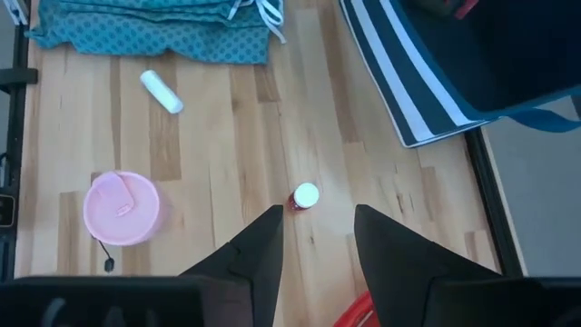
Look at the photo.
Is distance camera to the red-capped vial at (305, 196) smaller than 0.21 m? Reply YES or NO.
NO.
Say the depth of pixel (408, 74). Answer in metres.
0.330 m.
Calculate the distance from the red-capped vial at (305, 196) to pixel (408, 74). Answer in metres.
0.184 m.
